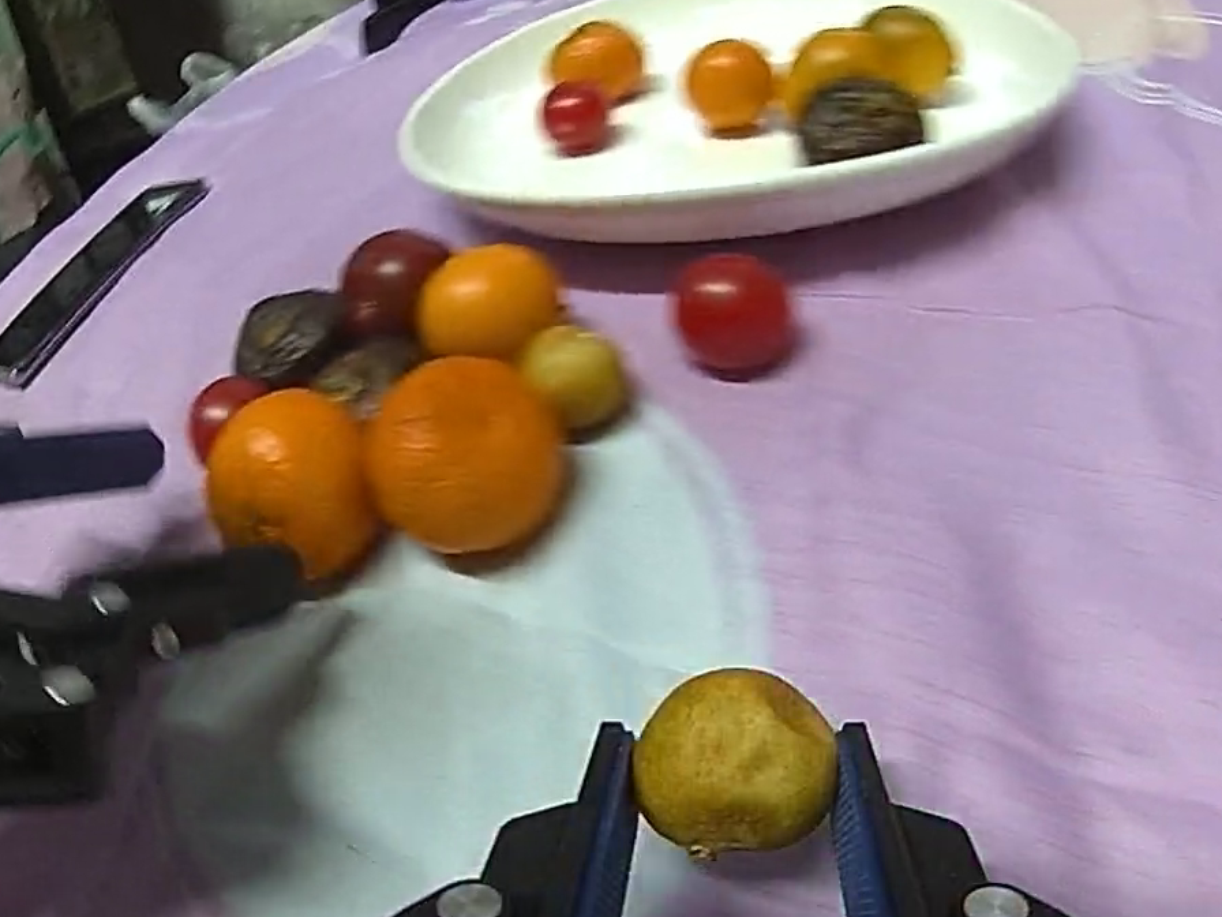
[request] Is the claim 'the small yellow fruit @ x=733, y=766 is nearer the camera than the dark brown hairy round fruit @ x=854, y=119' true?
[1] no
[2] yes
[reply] [2]
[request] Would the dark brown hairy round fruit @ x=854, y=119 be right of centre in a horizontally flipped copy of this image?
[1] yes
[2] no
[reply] [2]
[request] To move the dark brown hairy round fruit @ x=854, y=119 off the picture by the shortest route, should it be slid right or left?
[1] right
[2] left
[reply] [1]
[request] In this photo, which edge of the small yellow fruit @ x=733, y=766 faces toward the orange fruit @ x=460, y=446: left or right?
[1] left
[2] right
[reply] [1]
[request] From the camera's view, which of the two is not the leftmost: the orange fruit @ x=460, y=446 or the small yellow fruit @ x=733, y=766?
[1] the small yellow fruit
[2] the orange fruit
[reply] [1]
